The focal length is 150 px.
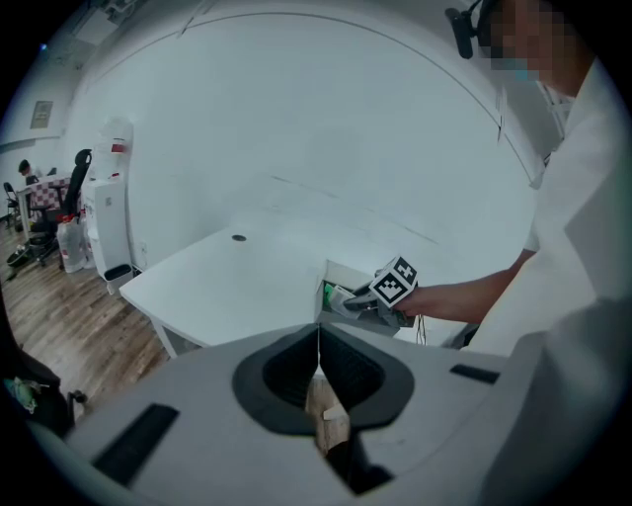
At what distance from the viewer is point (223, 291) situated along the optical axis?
34.9 cm

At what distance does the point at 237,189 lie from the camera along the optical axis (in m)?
0.679

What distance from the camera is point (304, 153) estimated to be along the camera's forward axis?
62.5 cm

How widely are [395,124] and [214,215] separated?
105.9 cm

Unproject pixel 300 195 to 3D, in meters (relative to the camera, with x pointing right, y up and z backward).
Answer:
(-0.078, 0.271, -0.692)

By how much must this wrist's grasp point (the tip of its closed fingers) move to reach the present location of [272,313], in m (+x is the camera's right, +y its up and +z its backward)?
(-0.119, -0.102, -0.236)

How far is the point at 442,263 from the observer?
2.624ft

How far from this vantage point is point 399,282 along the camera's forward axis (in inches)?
10.30

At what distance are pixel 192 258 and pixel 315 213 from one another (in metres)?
0.553

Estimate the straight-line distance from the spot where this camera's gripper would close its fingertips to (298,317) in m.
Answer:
0.286

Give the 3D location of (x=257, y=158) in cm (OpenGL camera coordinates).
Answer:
(-29.0, 45.1, -63.0)

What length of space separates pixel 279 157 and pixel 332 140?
0.259 meters

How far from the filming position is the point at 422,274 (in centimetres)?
83.0

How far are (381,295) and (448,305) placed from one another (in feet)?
0.485

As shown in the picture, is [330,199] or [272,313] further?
[330,199]

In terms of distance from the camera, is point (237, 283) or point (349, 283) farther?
point (349, 283)

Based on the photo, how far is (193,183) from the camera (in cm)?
65.6

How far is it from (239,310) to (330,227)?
56.0 cm

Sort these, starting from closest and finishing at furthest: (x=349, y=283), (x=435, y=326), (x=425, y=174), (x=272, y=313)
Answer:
(x=272, y=313)
(x=349, y=283)
(x=425, y=174)
(x=435, y=326)

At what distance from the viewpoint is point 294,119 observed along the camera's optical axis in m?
0.564

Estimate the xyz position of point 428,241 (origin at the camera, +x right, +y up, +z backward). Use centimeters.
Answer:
(64.9, 5.6, -75.3)

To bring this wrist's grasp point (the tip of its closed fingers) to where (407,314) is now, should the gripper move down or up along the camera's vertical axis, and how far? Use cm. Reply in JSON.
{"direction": "down", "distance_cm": 9.4}

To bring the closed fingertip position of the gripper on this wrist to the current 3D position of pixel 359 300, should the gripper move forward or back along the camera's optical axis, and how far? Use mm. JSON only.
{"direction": "forward", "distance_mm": 245}

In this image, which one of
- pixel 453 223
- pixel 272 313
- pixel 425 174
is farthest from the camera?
pixel 453 223

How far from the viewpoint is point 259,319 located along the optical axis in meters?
0.316

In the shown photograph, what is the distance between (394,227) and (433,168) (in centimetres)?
39.3

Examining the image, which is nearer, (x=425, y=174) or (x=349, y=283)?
(x=349, y=283)
